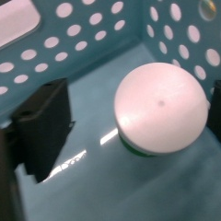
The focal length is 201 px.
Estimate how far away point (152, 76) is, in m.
0.09
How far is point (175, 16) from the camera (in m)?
0.10
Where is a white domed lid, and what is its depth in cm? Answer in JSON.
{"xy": [157, 112], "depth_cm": 8.5}
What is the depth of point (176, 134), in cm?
8.3
